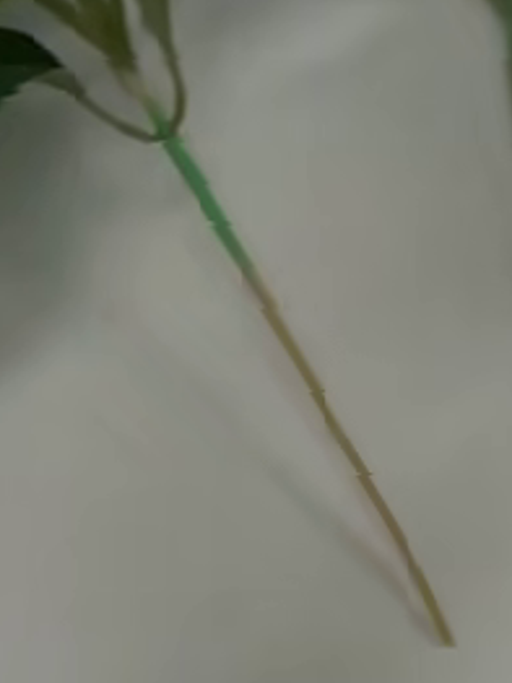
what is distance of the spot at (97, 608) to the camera ~25.2 cm
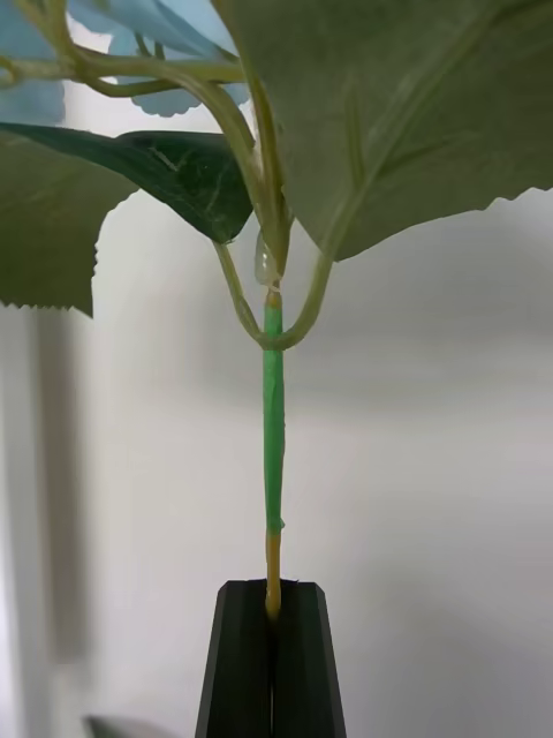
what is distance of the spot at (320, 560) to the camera ~20.5 cm
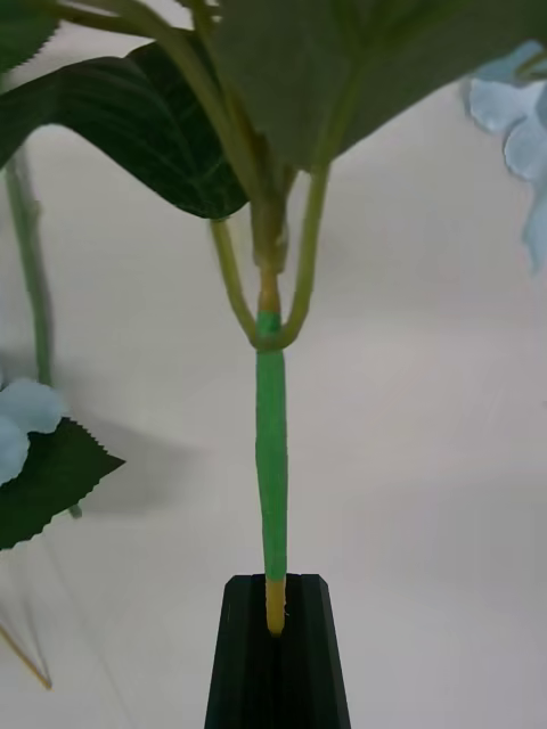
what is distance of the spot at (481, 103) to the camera ~18.6 cm
